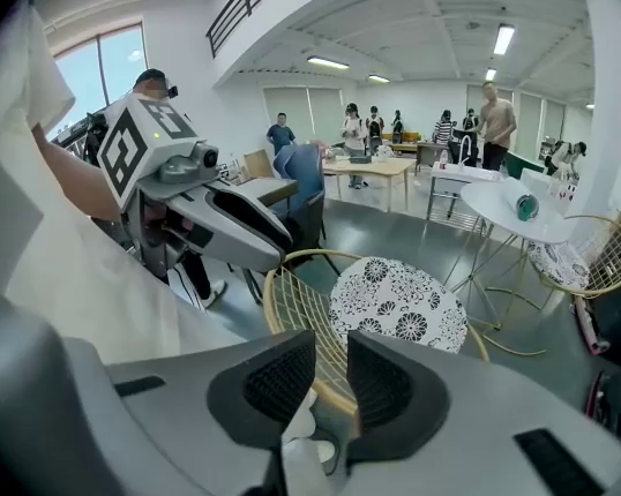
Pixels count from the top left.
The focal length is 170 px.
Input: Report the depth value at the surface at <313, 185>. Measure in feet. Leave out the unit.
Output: 4.4
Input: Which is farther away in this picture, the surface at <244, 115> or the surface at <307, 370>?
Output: surface at <244, 115>
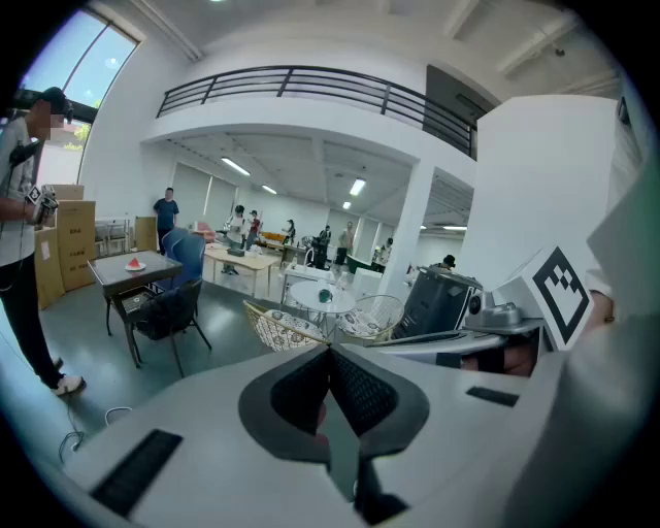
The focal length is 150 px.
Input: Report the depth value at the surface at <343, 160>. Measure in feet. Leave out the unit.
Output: 9.4
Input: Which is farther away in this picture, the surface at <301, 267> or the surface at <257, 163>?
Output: surface at <257, 163>
